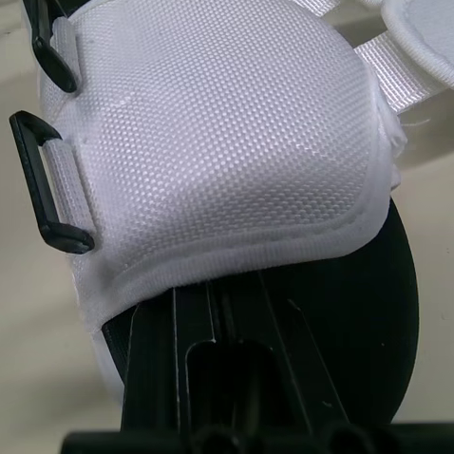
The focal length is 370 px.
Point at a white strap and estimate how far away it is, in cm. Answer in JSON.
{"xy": [407, 85], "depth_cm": 10.6}
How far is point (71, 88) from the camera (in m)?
0.093
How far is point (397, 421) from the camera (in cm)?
8.6
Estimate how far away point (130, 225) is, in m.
0.075
